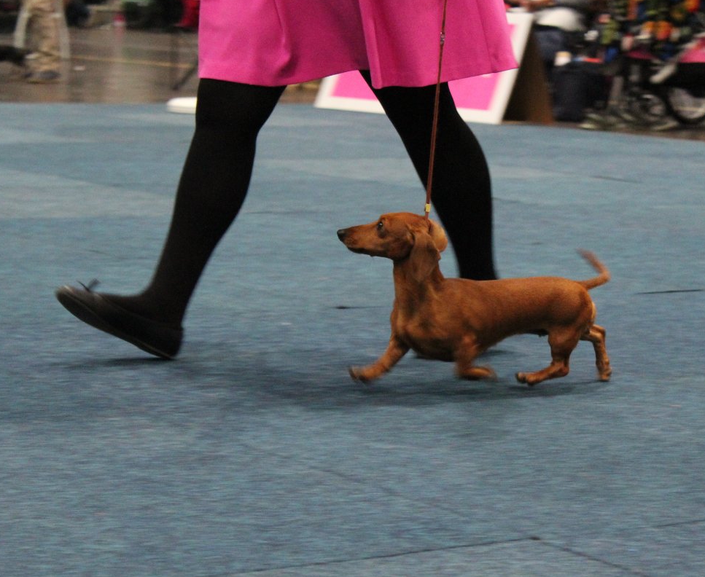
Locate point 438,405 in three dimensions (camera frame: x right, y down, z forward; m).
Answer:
(0.17, 0.23, 5.57)

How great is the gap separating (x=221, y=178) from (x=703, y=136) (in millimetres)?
13792

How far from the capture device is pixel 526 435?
203 inches

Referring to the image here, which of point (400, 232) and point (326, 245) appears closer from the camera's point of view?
point (400, 232)

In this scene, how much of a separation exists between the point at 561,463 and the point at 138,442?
0.74 metres

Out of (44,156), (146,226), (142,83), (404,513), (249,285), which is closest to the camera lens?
(404,513)

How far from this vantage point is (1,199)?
11307mm

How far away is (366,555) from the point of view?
152 inches

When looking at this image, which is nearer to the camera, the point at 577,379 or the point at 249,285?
the point at 577,379

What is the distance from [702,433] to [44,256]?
392 centimetres

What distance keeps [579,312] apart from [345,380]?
519 mm

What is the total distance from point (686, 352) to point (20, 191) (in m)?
5.64

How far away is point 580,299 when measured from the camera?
19.2 ft

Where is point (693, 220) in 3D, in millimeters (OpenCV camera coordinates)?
(1360, -272, 11232)

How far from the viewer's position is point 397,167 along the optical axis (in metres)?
14.7

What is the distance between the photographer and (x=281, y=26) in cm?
581

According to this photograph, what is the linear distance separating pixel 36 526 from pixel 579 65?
56.3ft

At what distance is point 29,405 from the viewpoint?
17.8 ft

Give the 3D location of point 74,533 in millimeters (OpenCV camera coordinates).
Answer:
(-392, 347, 3983)

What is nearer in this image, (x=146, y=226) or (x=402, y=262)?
(x=402, y=262)

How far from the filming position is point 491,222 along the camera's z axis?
6570 mm

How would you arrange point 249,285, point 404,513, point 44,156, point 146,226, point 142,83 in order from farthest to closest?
point 142,83
point 44,156
point 146,226
point 249,285
point 404,513

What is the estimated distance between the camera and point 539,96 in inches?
808
